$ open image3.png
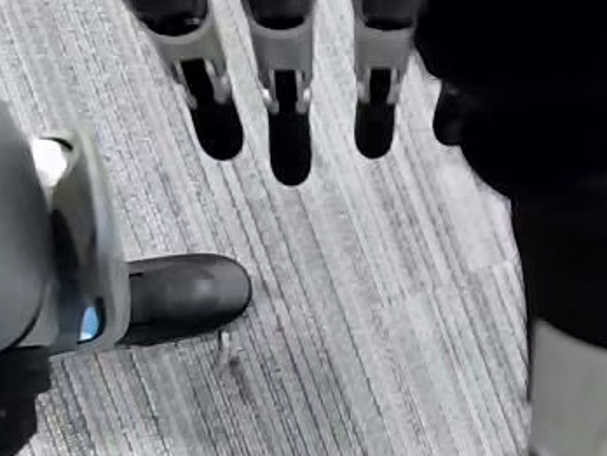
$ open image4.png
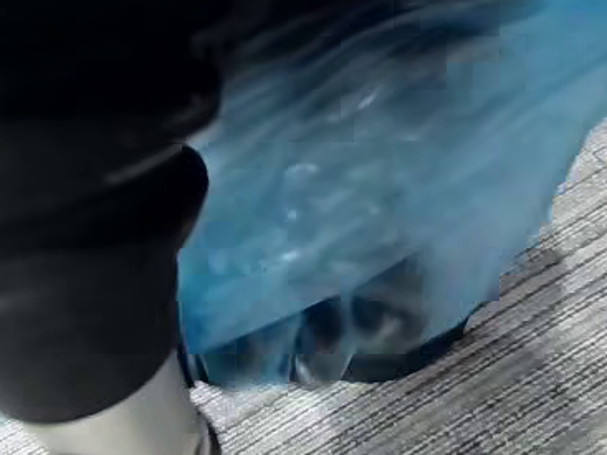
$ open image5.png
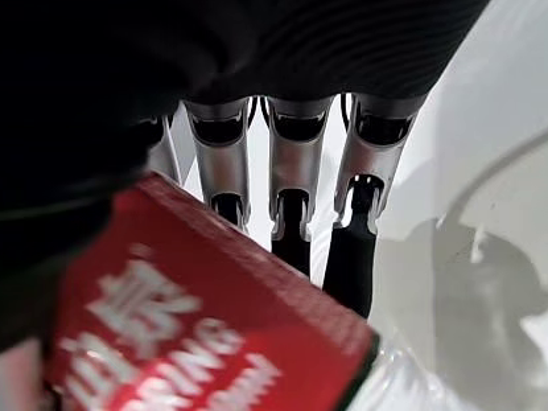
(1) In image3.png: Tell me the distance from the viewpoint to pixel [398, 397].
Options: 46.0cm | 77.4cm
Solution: 46.0cm
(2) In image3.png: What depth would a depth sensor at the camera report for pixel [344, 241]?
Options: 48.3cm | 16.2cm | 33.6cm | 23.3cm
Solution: 48.3cm
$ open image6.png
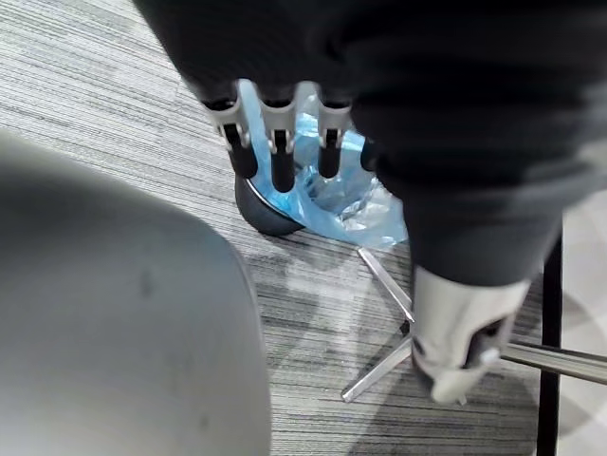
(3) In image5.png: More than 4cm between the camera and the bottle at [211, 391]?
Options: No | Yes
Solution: Yes
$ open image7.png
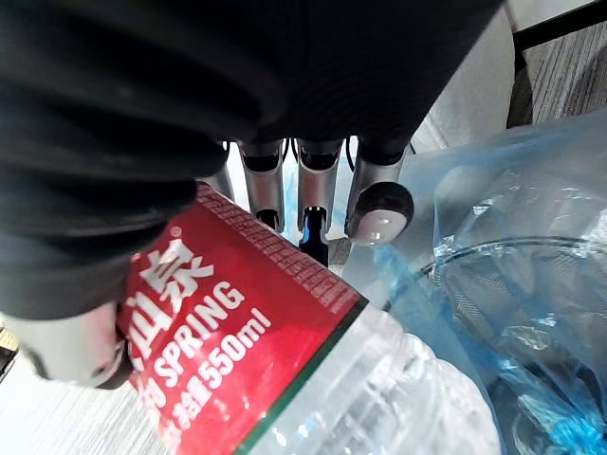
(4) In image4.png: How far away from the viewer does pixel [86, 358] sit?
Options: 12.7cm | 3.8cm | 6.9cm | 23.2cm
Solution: 6.9cm
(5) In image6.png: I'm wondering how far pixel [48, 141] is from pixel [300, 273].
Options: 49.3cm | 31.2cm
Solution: 49.3cm
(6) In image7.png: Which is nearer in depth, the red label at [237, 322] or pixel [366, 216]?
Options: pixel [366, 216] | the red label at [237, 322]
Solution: the red label at [237, 322]
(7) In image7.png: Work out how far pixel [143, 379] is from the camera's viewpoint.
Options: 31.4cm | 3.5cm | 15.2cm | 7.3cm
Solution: 7.3cm
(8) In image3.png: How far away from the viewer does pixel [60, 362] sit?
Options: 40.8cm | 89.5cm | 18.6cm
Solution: 40.8cm
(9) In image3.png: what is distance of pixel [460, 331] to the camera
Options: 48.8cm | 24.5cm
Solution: 48.8cm
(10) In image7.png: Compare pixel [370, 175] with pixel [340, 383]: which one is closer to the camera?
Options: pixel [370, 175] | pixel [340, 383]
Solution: pixel [340, 383]
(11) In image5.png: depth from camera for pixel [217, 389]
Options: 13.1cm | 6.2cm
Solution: 6.2cm
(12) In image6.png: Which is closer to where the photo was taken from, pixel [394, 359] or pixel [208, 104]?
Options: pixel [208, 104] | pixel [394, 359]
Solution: pixel [208, 104]
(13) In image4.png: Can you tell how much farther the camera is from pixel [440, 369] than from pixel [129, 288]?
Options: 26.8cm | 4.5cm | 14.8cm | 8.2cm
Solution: 26.8cm
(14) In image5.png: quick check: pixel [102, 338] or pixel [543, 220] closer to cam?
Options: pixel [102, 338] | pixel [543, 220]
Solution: pixel [102, 338]
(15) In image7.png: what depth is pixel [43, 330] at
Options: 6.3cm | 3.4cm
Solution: 6.3cm
